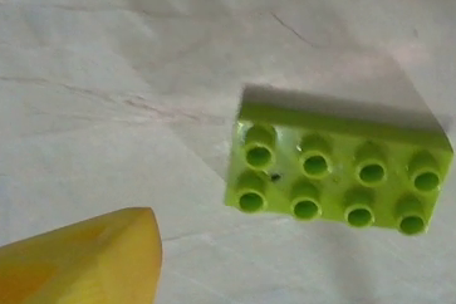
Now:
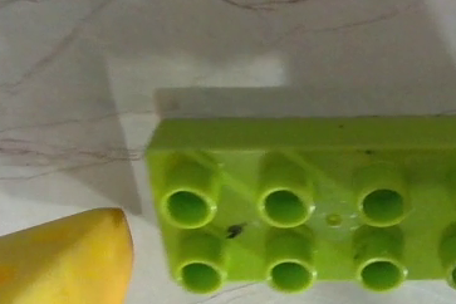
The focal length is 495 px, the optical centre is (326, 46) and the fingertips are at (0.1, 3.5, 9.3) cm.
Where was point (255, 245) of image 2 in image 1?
[285, 190]
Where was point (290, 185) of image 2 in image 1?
[323, 152]
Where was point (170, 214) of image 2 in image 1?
[246, 158]
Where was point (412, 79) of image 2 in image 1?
[399, 103]
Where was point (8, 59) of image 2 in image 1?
[158, 48]
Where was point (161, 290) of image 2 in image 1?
[210, 213]
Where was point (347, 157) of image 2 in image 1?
[354, 143]
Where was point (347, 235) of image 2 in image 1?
[342, 191]
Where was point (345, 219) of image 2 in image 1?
[343, 181]
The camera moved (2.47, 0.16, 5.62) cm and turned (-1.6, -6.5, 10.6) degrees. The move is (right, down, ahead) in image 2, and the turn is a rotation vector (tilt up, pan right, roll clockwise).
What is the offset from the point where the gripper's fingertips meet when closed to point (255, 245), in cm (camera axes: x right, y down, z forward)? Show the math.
In image 1: (285, 190)
Lens distortion: small
Corrected for the turn = (285, 190) rotated by (1.6, 6.5, -10.6) degrees = (367, 175)
Shift in x = 367 − 255 = 112 px
Pixels from centre = 367 − 326 = 41 px
Depth = (focal length × move right − pixels from centre × move ahead) / shift = (495 × 2.47 − 41 × 5.62) / 112 = (1222.65 − 230.42) / 112 = 992.23 / 112 = 8.9 cm
Right of the camera = (x − centre x) × depth / focal length = (255 − 326) × 8.9 / 495 = -1.3 cm
Down from the camera = (y − centre y) × depth / focal length = (245 − 46) × 8.9 / 495 = 3.6 cm
Offset = (right, down, depth) − fingertips = (-1.3, 3.6, 8.9) − (0.1, 3.5, 9.3) = (-1.4, 0.1, -0.4) cm
If I closed now, would that point be between the fingertips? yes
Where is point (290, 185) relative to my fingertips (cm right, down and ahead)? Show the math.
In image 1: (323, 152)
Lens distortion: small
Corrected for the turn = (323, 152) rotated by (1.6, 6.5, -10.6) degrees = (397, 132)
Shift in x = 397 − 290 = 107 px
Pixels from centre = 397 − 326 = 71 px
Depth = (focal length × move right − pixels from centre × move ahead) / shift = (495 × 2.47 − 71 × 5.62) / 107 = (1222.65 − 399.02) / 107 = 823.63 / 107 = 7.7 cm
Right of the camera = (x − centre x) × depth / focal length = (290 − 326) × 7.7 / 495 = -0.6 cm
Down from the camera = (y − centre y) × depth / focal length = (185 − 46) × 7.7 / 495 = 2.2 cm
Offset = (right, down, depth) − fingertips = (-0.6, 2.2, 7.7) − (0.1, 3.5, 9.3) = (-0.7, -1.3, -1.6) cm
If I closed now, would that point be between the fingertips? no
